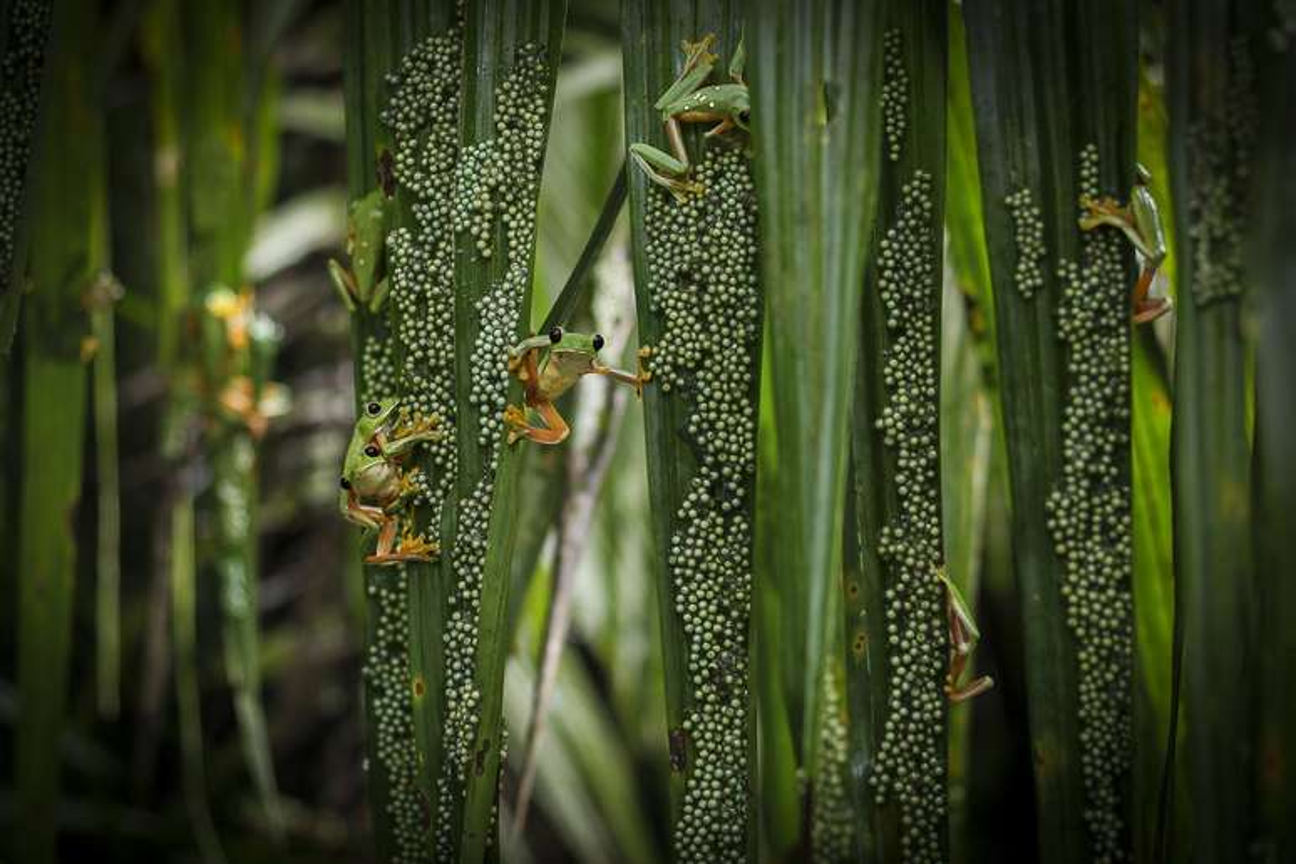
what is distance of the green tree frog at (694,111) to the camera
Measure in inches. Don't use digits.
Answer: Twenty-nine inches
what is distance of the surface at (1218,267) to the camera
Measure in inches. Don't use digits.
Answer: Twenty-eight inches
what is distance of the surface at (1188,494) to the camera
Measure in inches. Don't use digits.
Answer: Twenty-eight inches
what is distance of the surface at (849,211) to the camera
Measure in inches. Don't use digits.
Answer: Twenty-seven inches
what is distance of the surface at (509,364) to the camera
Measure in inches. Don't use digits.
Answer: Thirty inches
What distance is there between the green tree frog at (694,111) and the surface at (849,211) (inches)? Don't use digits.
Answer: Four inches
